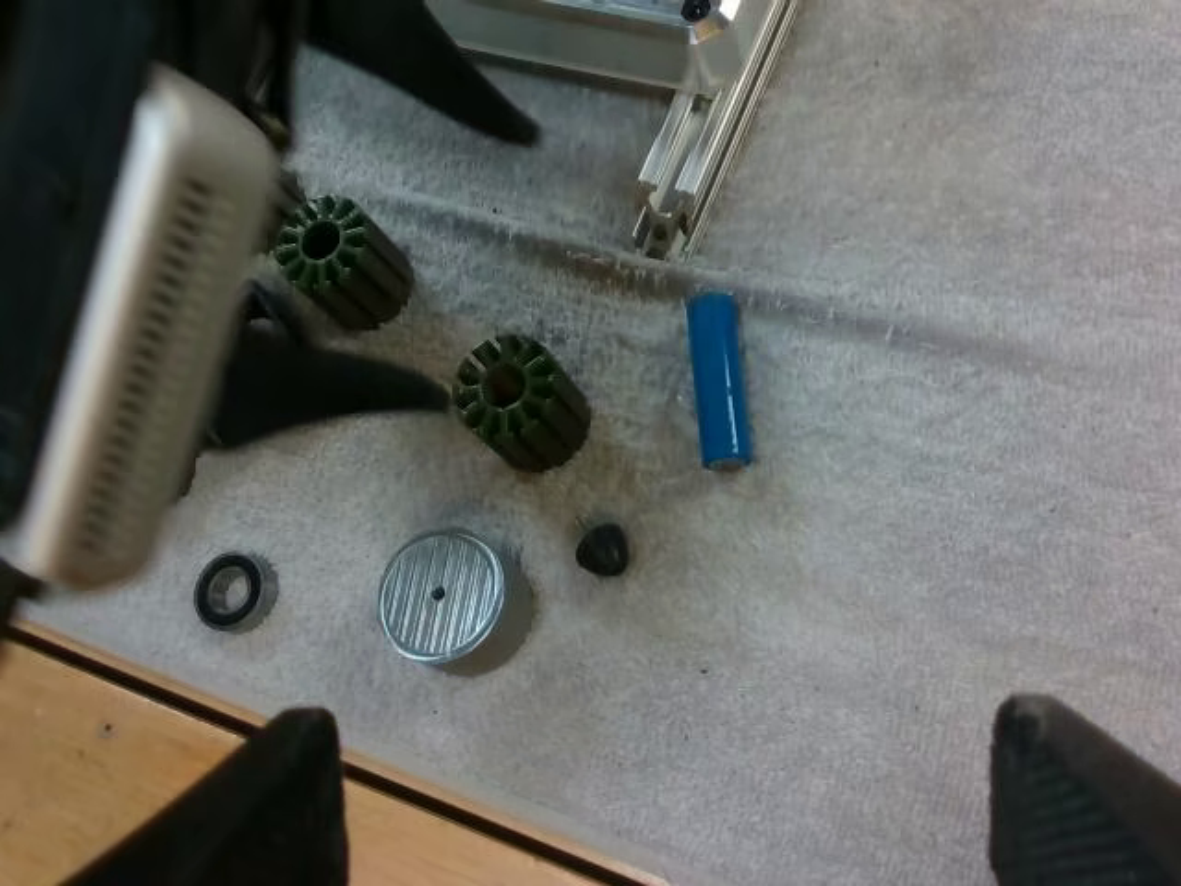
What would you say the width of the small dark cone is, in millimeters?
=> 19
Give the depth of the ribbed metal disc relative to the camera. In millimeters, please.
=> 394
